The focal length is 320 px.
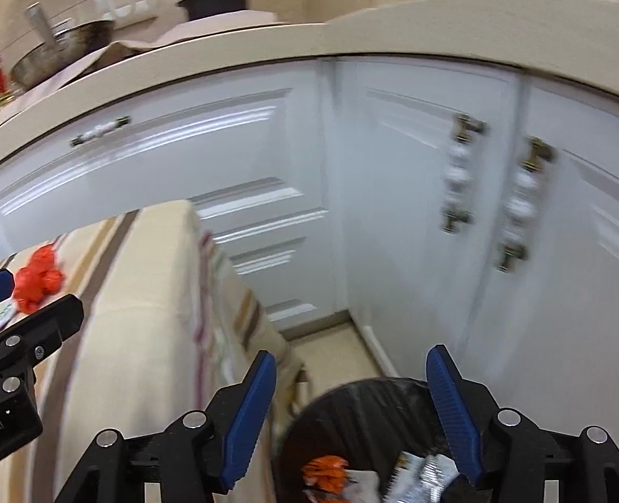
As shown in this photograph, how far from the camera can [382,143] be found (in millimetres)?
433

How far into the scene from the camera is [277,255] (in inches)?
27.25

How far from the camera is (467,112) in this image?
0.815 feet

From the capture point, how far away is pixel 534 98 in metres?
0.176

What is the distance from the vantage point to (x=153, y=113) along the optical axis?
0.454 metres

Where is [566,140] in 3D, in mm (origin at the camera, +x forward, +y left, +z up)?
(161, -176, 84)

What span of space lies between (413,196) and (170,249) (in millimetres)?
293

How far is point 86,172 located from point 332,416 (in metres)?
0.571

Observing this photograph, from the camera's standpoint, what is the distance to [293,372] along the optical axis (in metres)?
0.644

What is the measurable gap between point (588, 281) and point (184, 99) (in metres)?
0.576

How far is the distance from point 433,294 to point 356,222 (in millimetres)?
258

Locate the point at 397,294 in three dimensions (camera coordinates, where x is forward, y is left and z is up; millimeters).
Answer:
(516, -146, -71)

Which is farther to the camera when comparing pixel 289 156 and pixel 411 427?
pixel 289 156

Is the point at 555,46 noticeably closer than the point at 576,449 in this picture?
No

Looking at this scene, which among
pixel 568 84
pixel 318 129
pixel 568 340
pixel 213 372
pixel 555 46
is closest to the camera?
pixel 555 46

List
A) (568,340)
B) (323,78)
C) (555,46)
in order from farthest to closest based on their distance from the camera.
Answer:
(323,78)
(568,340)
(555,46)

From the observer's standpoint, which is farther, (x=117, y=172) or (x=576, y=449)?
(x=117, y=172)

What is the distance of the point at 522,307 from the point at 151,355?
1.018 ft

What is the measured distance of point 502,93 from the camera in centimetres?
20.0

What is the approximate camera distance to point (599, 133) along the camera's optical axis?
131 millimetres

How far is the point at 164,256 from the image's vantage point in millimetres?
291

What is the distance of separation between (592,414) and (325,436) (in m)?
0.329

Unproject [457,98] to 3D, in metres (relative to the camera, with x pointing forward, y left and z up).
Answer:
(0.254, -0.134, 0.148)
